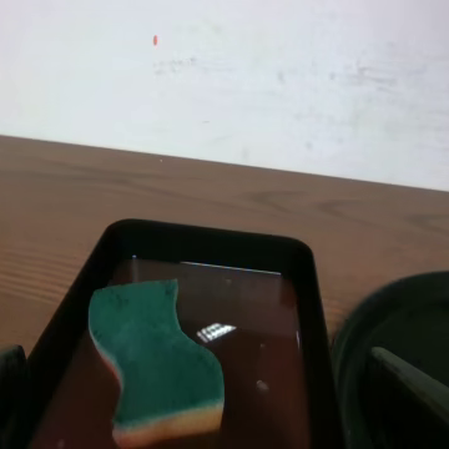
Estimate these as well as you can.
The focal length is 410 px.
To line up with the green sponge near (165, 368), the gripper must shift left.
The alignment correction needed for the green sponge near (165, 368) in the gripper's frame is 19 mm left and 124 mm down.
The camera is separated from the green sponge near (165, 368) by 259 mm.
